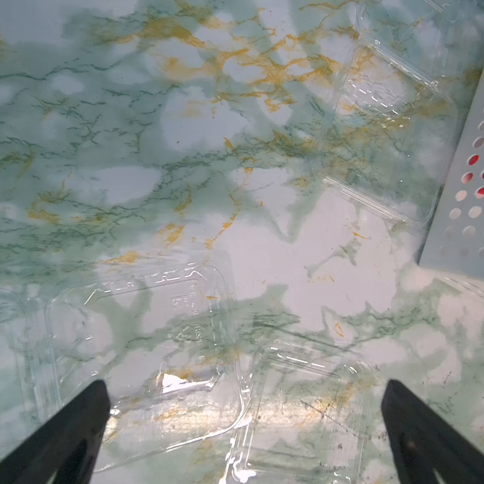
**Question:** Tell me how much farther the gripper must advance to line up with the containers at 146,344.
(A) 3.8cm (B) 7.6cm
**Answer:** (B)

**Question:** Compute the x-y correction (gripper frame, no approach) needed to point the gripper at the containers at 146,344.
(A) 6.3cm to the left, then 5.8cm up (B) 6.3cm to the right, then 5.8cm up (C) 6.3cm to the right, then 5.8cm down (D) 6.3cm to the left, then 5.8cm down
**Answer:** (D)

